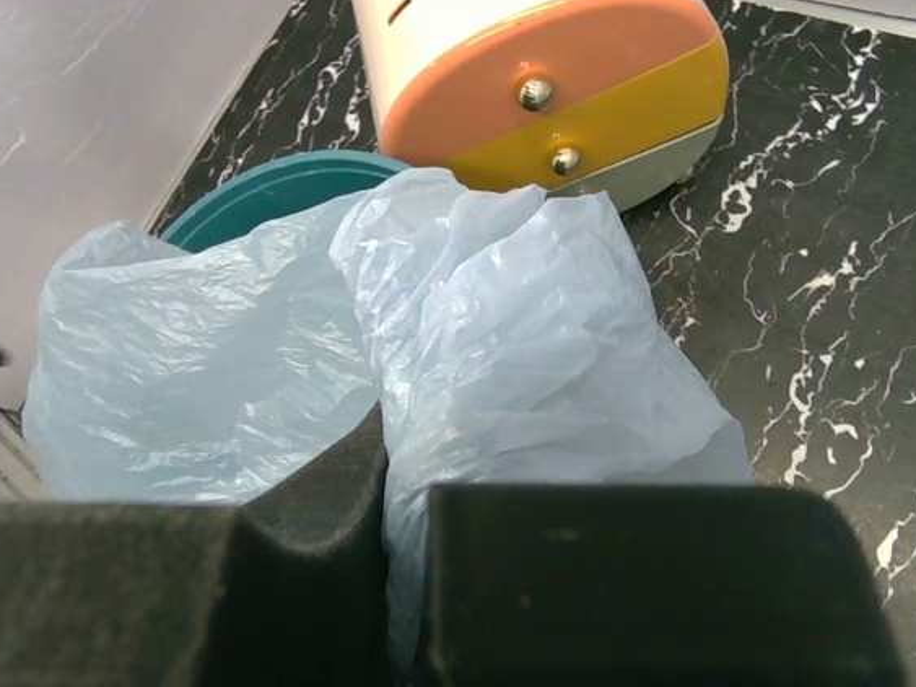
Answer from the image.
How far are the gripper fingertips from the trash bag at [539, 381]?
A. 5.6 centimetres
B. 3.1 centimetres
A. 5.6 centimetres
